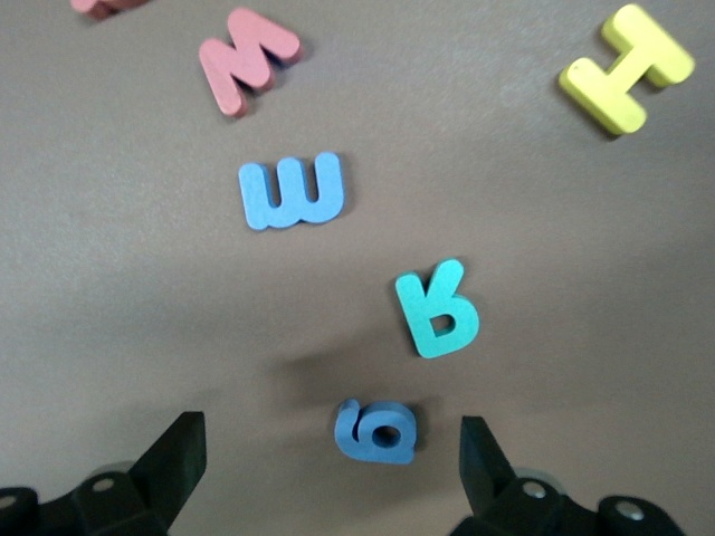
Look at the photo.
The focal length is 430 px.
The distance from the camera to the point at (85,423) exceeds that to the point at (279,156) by 0.026 m.
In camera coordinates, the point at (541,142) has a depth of 0.153 m.
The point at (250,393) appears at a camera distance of 0.178 m.
